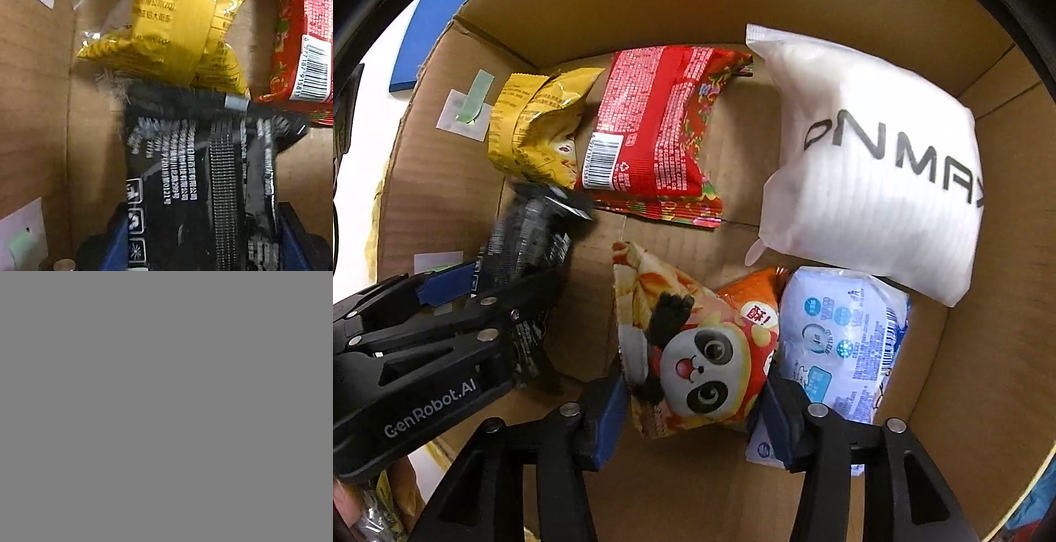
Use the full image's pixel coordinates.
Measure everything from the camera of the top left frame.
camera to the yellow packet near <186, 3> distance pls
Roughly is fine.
Its depth is about 9 cm.
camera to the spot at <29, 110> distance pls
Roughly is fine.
Its depth is about 12 cm.
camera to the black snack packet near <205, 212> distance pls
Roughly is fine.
Its depth is about 10 cm.
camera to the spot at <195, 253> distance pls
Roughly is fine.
Its depth is about 10 cm.
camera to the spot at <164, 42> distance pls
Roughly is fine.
Its depth is about 10 cm.
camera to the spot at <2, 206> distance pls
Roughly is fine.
Its depth is about 10 cm.
